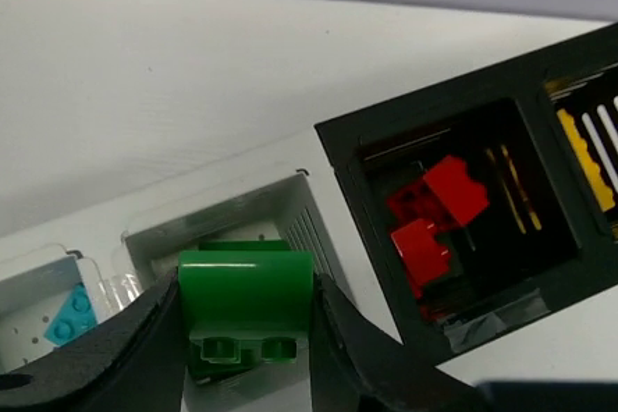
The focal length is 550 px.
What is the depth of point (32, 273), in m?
0.202
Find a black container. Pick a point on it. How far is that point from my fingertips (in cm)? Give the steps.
Where the fingertips would meet: at (249, 281), depth ≈ 14.9 cm
Black container: at (543, 248), depth ≈ 24.6 cm
Ahead = object depth - fingertip depth = 24.6 - 14.9 = 9.7 cm
Right of the fingertips ≈ 13.0 cm
Down from the fingertips ≈ -0.3 cm
Distance = sqrt(ahead^2 + right^2 + down^2) = sqrt(9.7^2 + 13.0^2 + (-0.3)^2) = 16.2 cm
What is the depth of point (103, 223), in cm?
20.4
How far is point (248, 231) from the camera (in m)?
0.311
